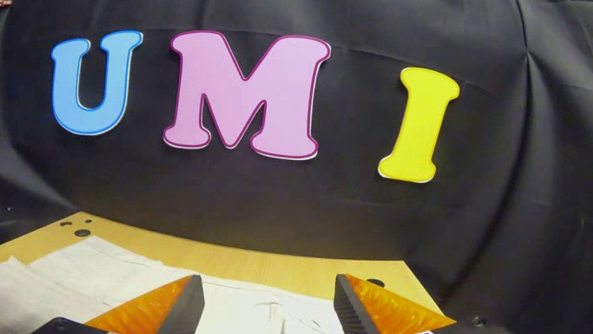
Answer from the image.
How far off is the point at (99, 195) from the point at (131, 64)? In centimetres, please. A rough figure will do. It comes to 43 centimetres.
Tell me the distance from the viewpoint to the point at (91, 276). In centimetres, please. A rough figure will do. It's roughly 41 centimetres from the lens.
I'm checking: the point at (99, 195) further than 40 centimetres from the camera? yep
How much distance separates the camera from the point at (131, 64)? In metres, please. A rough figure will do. The point at (131, 64) sits about 0.50 metres away.
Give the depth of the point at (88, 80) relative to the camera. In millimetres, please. 484 millimetres from the camera.
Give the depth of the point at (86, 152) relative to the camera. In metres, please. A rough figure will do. Estimated at 0.55 metres.
